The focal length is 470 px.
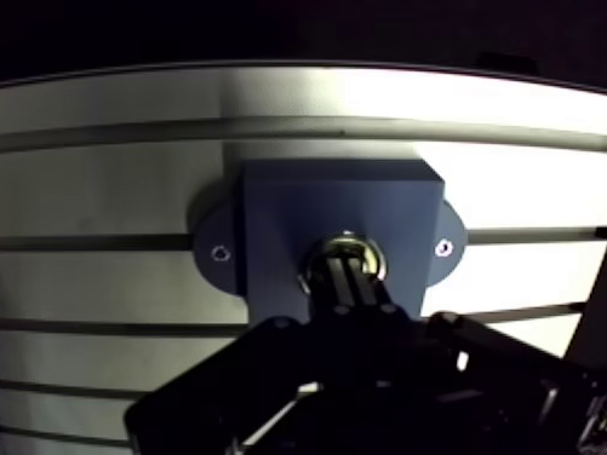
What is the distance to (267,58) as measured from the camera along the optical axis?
166 mm

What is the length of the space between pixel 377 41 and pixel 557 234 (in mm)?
139

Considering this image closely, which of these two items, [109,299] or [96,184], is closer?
[96,184]

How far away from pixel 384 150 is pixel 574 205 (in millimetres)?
109

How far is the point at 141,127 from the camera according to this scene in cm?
17.7

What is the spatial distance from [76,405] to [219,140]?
18.7 cm

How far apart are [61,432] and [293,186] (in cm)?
23.2

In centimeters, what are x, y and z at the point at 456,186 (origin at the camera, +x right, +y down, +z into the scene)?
(6.7, -1.8, 19.7)

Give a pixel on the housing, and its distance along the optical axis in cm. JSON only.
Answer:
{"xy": [282, 206], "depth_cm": 16.6}

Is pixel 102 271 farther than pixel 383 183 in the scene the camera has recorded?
Yes

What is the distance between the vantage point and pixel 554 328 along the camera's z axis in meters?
0.247

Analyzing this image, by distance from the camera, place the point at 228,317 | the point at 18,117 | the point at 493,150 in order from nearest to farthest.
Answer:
the point at 18,117 < the point at 493,150 < the point at 228,317

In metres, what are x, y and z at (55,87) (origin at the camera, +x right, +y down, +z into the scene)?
(-0.096, -0.056, 0.158)

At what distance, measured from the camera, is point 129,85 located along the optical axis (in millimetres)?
162

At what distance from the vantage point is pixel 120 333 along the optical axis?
0.723 ft

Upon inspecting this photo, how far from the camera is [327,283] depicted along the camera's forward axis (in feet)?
0.524

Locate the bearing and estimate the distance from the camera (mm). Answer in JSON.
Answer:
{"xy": [354, 242], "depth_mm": 172}

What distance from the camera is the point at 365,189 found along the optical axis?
16.7cm

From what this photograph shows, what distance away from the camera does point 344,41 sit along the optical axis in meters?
0.166
